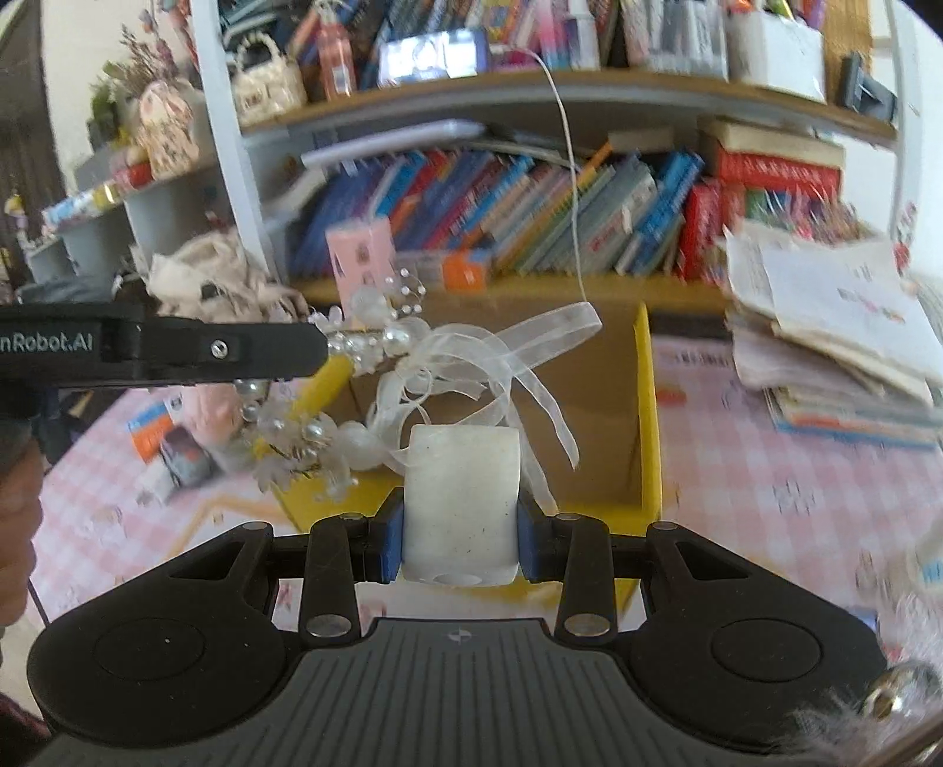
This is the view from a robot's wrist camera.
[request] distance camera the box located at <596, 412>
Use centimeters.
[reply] 39.7 centimeters
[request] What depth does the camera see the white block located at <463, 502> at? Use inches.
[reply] 4.8 inches
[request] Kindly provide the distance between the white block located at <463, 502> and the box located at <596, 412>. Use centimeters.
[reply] 30.4 centimeters
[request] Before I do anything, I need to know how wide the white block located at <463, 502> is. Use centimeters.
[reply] 3.2 centimeters
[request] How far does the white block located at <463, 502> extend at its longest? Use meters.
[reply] 0.047 meters
